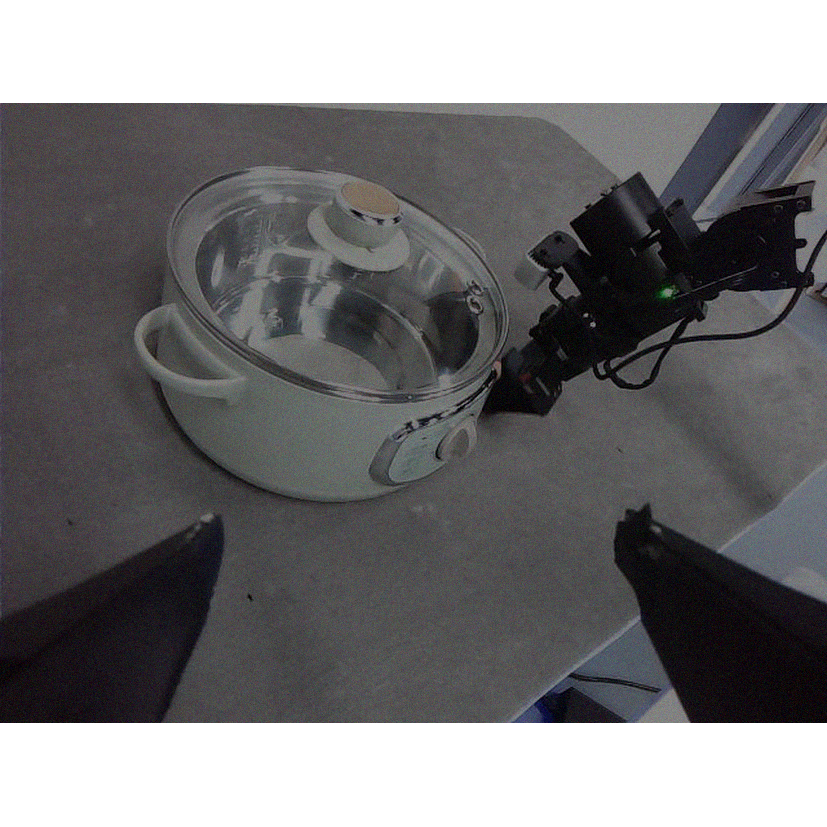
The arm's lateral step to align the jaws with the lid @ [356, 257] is 1.7in left.
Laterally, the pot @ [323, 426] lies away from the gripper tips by 2.4in left.
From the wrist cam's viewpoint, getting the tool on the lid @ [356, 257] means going up.
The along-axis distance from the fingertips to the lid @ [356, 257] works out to 10.6in.
